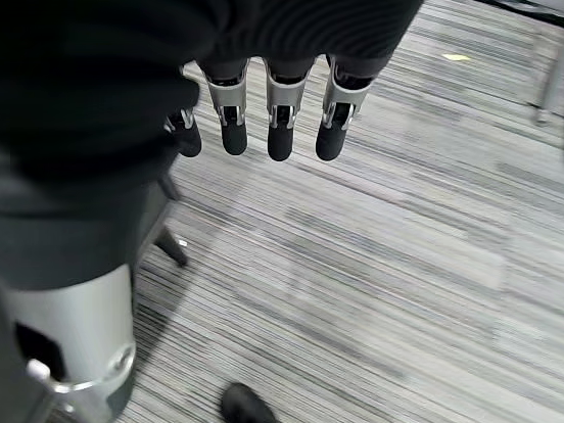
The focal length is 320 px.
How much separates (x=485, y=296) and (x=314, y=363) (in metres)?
0.34

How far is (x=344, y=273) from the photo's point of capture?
641 millimetres

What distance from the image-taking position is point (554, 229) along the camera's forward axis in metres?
0.69

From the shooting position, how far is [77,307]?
0.208ft

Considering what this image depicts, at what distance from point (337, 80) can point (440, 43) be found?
3.373 feet

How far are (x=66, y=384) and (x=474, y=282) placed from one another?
0.70 meters

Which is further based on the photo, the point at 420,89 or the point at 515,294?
the point at 420,89

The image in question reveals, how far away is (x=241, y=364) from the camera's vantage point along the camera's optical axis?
1.839 feet

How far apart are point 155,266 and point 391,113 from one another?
2.191ft

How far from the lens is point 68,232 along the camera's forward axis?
58mm

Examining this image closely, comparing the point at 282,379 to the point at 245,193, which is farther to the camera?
the point at 245,193

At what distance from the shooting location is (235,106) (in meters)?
0.16

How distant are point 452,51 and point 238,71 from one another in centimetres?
101.9

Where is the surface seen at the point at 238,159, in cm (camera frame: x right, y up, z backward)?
(-10.5, 12.4, -76.8)

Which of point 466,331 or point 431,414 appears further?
point 466,331

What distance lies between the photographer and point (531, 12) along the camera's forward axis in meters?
1.00

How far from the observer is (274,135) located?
180mm

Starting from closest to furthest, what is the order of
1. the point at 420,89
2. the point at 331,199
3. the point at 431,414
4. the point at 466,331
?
the point at 431,414
the point at 466,331
the point at 331,199
the point at 420,89

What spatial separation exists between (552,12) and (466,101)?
422 mm

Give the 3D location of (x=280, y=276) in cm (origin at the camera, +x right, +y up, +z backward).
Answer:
(-0.4, -12.9, -63.7)

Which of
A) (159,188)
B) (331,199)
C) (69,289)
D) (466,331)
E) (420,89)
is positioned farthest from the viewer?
(420,89)

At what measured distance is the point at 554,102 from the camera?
0.86m

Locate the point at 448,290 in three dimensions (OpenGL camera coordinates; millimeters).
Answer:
(308, -149, -625)
